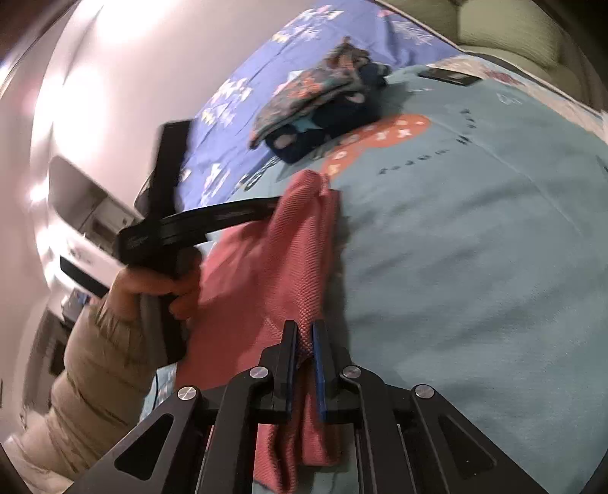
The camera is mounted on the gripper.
* **the surface at (314,169) depth (from camera):** 296 mm.
* **estimated 3D distance, the surface at (127,128) to the surface at (326,239):** 1853 mm.
* **the surface at (304,94) vs the surface at (315,235) closest:** The surface at (315,235).
* **range to the surface at (127,128):** 1082 mm.
* **the surface at (341,384) vs the surface at (193,279) farther:** The surface at (193,279).
* **distance camera to the surface at (326,239):** 172 mm.
* **spatial distance the surface at (314,169) to the surface at (304,94):** 121 mm.
* **the surface at (193,279) to the surface at (341,384) straight line:** 163 mm.
